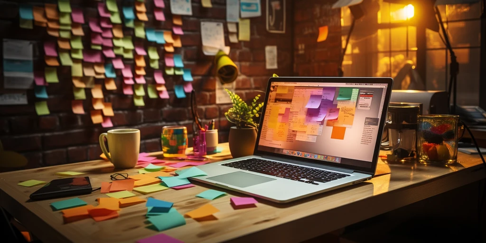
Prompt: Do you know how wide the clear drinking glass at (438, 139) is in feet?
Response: Around 0.3 ft

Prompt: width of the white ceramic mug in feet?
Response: Around 0.3 ft

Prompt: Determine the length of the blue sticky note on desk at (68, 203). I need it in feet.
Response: Around 0.2 ft

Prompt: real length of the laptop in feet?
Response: Around 1.5 ft

